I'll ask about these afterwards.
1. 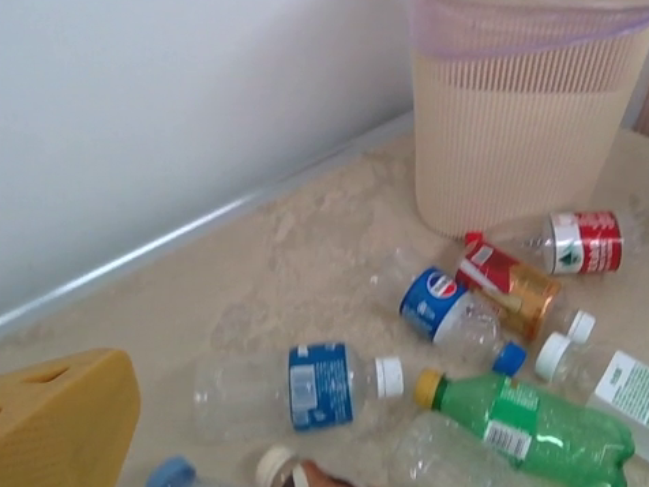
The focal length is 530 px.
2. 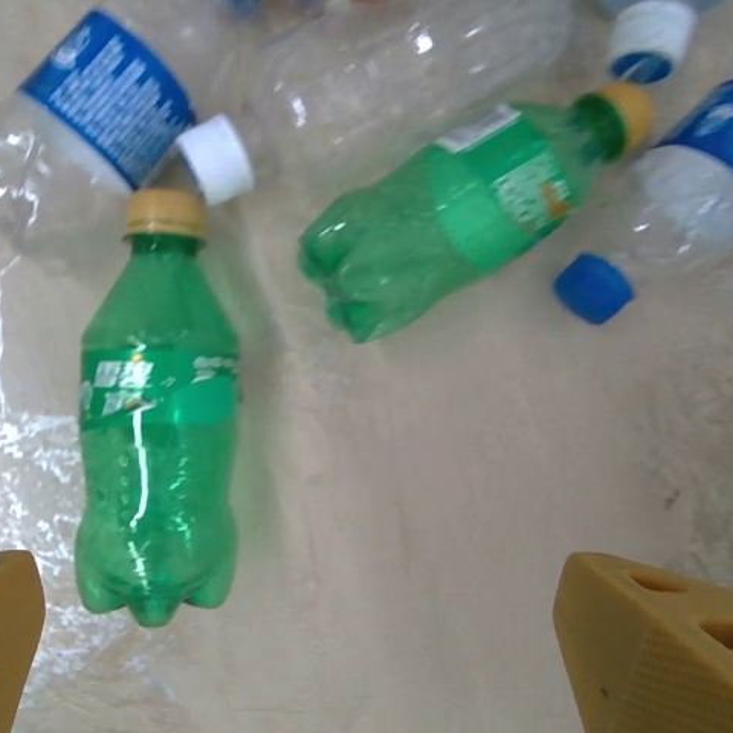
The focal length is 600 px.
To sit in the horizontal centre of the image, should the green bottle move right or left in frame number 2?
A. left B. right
B

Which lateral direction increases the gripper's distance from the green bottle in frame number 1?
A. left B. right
A

